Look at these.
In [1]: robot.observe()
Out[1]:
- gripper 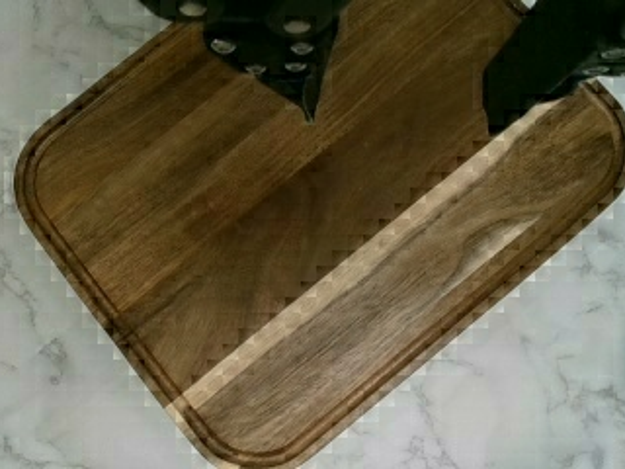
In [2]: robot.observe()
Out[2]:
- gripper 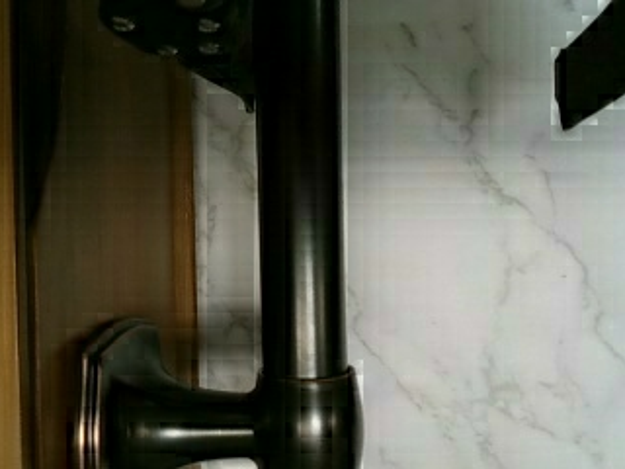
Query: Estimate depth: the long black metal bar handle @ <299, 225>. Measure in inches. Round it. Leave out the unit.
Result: 6
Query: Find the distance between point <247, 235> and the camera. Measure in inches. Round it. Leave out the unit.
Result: 9
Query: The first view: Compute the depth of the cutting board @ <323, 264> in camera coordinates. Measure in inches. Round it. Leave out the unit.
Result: 17
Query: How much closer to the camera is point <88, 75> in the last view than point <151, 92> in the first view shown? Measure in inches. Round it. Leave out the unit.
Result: 12
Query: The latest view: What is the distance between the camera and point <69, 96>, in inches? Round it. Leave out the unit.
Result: 5
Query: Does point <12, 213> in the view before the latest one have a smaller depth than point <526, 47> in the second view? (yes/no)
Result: No
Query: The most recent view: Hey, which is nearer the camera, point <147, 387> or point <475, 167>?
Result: point <147, 387>
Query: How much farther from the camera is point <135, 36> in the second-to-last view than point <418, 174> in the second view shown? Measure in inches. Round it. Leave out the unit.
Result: 9
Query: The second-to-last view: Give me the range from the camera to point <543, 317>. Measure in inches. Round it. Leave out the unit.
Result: 17
